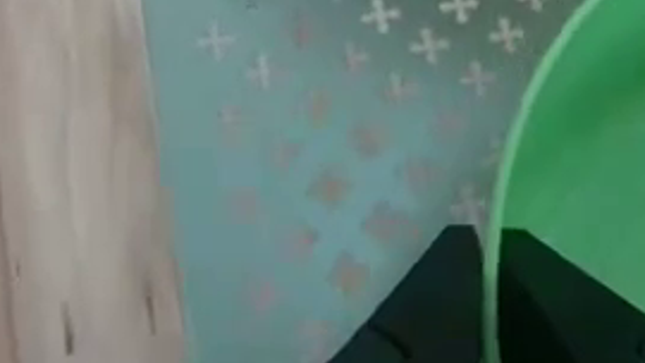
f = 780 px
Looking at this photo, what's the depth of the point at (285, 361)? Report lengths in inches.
5.2 inches

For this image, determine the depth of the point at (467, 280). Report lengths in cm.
8.8 centimetres

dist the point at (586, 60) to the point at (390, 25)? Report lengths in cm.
4.7 centimetres

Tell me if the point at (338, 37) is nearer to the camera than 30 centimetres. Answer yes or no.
yes

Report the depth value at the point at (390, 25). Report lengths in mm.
149 millimetres

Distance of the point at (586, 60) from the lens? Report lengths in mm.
112 millimetres

